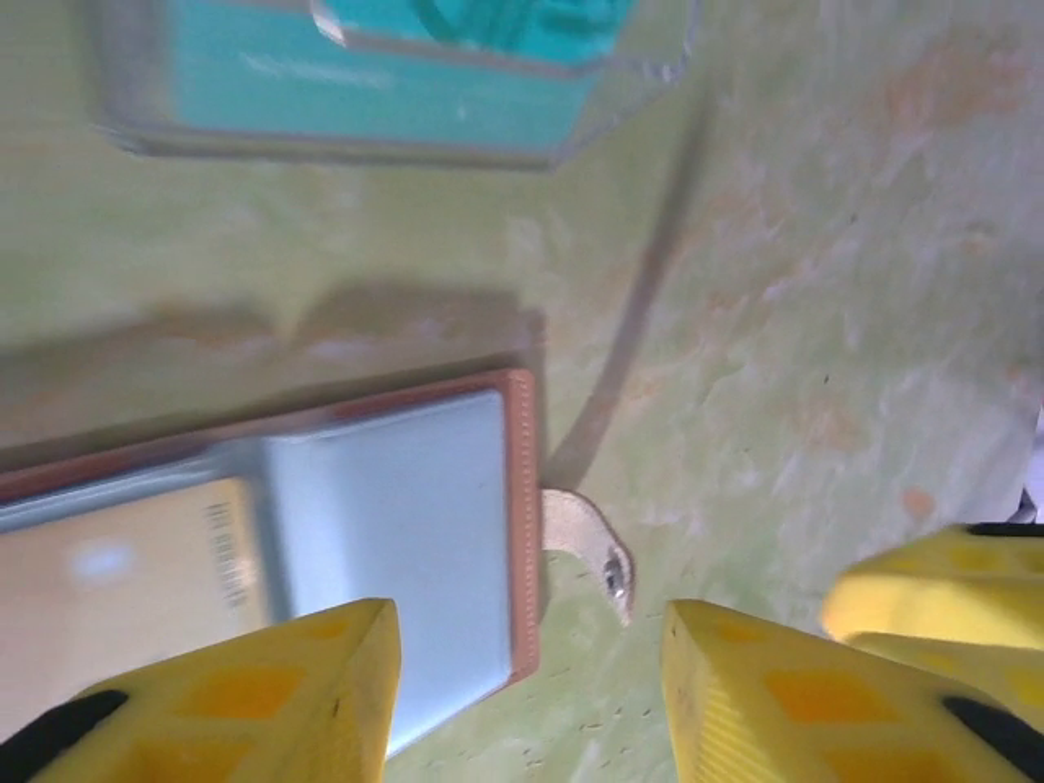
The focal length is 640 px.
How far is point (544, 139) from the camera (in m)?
0.16
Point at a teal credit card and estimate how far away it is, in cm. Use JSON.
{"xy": [255, 69], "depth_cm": 11.3}
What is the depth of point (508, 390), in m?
0.18
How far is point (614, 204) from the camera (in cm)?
19.4
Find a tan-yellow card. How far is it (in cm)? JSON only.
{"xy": [110, 591], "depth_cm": 12.3}
